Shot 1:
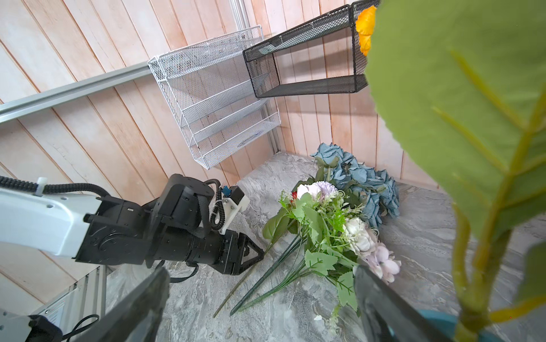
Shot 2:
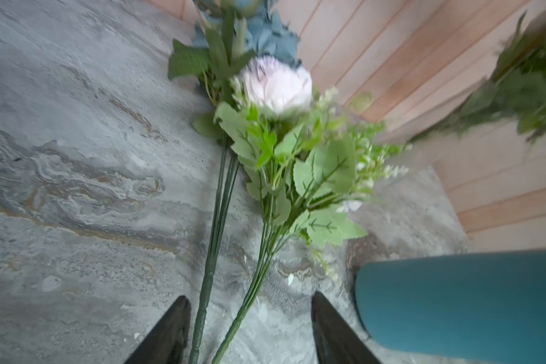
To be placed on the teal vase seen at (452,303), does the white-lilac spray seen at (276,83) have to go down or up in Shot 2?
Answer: down
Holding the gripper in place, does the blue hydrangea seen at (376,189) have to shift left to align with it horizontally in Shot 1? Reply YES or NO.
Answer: YES.
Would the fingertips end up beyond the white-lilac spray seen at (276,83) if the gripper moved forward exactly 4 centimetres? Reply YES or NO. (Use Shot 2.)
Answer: NO.
